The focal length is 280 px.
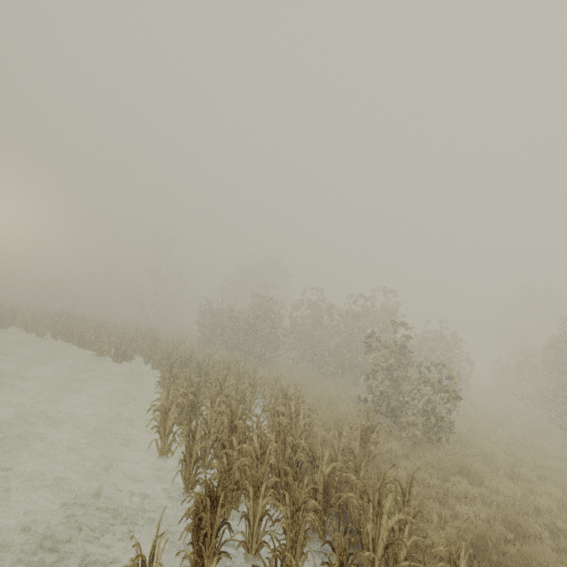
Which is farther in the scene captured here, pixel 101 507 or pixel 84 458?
pixel 84 458

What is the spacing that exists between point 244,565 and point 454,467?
21.7 feet

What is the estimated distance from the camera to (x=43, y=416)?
9.65 m

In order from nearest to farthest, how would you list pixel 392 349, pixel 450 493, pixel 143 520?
pixel 143 520 < pixel 450 493 < pixel 392 349

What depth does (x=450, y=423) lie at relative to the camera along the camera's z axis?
8883mm

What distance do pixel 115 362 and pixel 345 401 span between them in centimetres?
1345

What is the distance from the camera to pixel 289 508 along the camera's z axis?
14.1ft

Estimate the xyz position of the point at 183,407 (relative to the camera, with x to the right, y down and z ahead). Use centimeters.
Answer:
(-329, 411, 937)

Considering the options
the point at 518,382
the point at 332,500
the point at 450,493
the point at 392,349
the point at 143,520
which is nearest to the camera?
the point at 332,500

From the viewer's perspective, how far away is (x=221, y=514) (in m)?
4.42

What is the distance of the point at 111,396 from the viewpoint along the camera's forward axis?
12609 millimetres

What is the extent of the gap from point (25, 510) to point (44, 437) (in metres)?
3.46

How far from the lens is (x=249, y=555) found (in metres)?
4.69

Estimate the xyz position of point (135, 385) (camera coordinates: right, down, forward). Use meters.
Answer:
(-7.53, 5.19, 14.38)

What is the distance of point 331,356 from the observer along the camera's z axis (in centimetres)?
1992

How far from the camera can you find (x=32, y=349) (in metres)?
18.9

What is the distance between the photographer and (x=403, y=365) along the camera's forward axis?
11773 mm

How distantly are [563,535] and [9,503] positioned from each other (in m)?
11.4

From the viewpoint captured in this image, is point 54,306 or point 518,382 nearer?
point 518,382

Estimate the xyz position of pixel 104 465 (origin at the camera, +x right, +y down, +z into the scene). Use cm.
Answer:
(-461, 468, 729)

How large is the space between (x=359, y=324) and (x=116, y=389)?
15506 mm

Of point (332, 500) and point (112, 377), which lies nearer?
point (332, 500)

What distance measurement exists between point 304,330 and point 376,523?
64.6 ft
